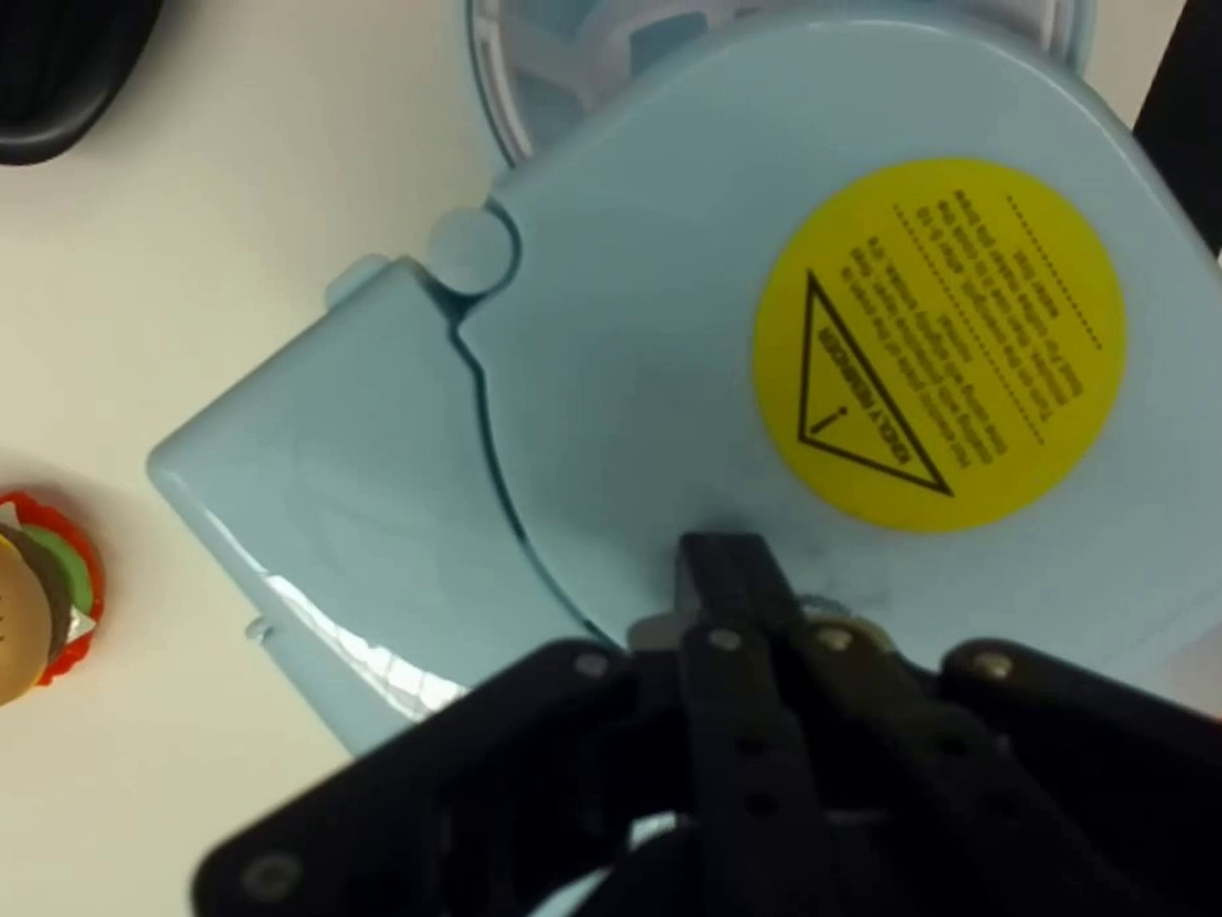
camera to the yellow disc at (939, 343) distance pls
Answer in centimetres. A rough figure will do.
17
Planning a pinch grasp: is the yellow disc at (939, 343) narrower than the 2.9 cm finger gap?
nope
